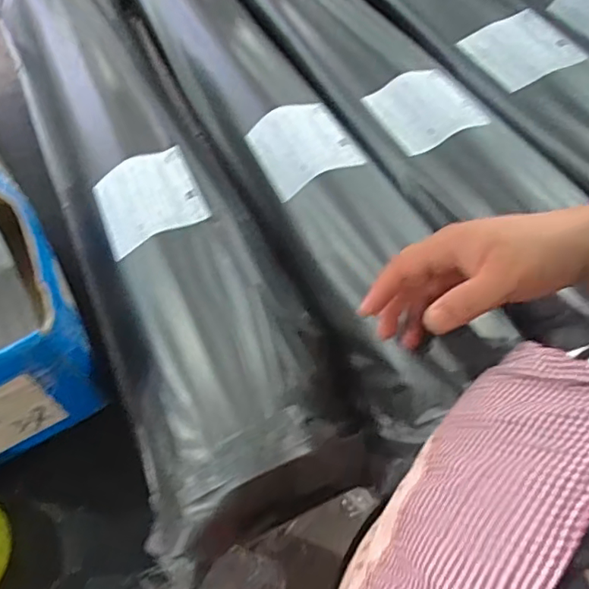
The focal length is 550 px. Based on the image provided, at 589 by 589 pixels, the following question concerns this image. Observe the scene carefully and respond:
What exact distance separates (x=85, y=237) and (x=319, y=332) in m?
0.255

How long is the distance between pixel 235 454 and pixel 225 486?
23 mm

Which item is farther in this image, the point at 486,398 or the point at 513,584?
the point at 486,398

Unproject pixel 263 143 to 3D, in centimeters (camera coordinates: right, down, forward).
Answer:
(-3.4, -15.9, 56.6)

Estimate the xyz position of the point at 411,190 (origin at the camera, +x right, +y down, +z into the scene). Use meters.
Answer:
(0.116, -0.104, 0.548)

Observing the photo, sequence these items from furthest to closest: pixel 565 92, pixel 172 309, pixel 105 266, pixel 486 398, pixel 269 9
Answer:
pixel 269 9, pixel 565 92, pixel 105 266, pixel 172 309, pixel 486 398

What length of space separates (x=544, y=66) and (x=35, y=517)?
0.692 m

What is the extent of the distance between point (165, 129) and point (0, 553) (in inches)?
16.66

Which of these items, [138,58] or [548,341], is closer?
[548,341]

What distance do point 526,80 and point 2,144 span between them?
29.98 inches

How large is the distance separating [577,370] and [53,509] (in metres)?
0.451

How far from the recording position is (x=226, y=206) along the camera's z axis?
534 millimetres

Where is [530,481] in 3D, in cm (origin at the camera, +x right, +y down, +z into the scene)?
(10.1, 8.0, 25.5)

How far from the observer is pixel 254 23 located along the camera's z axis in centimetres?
68.8

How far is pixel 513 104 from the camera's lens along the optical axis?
0.606 metres

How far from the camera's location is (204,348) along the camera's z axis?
1.456 feet

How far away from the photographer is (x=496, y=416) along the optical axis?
1.017 feet

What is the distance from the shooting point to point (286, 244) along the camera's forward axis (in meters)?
0.533

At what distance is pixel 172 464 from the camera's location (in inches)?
16.61

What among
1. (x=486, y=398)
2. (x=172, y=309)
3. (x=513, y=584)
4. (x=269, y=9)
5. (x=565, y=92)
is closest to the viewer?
(x=513, y=584)

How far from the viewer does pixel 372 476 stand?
457 millimetres

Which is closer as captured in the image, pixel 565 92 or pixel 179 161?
pixel 179 161

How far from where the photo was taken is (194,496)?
1.324 ft
